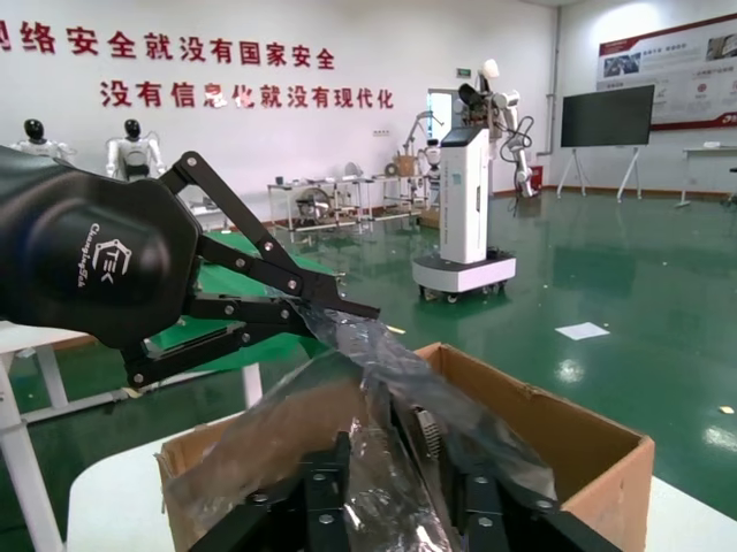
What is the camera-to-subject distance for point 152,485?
1.832 ft

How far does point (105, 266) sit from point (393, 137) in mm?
6760

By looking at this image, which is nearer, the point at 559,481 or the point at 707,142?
the point at 559,481

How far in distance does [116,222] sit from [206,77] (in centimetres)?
612.6

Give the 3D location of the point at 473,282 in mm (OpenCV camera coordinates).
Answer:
(728, 24, 3196)

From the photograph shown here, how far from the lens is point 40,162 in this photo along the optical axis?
7.42 inches

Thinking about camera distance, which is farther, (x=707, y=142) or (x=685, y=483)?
(x=707, y=142)

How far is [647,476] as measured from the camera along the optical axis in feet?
1.112

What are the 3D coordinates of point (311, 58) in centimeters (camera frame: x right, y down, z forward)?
(-78.3, -291.8, 592.1)

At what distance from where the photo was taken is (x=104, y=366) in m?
2.547

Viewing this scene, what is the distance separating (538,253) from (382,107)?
10.679ft

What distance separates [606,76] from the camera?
7045 millimetres

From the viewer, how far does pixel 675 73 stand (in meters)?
6.369

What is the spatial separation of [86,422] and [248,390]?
105.3 centimetres

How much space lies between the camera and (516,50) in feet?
23.587

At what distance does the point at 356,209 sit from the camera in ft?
20.387

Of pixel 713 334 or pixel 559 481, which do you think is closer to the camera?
pixel 559 481

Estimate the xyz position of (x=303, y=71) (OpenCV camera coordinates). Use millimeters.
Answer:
(-888, -2733, 5918)

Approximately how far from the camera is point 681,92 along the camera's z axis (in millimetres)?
6367

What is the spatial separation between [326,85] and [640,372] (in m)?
5.305

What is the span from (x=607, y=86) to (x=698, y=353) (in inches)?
243.31

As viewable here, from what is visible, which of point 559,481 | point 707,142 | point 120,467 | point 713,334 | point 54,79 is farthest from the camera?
point 707,142

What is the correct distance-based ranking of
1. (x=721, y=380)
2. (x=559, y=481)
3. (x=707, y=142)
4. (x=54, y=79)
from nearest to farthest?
(x=559, y=481) → (x=721, y=380) → (x=54, y=79) → (x=707, y=142)
